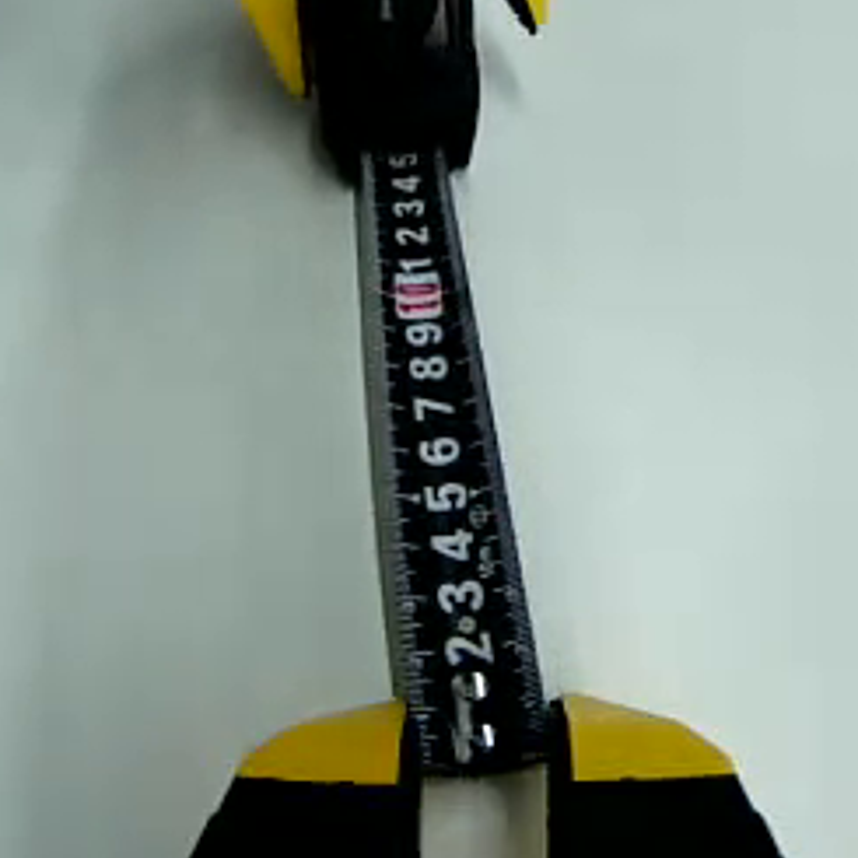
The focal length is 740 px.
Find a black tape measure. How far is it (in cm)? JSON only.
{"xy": [460, 632], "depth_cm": 12.3}
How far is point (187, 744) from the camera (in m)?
0.122
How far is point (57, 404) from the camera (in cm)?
16.7
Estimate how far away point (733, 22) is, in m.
0.266
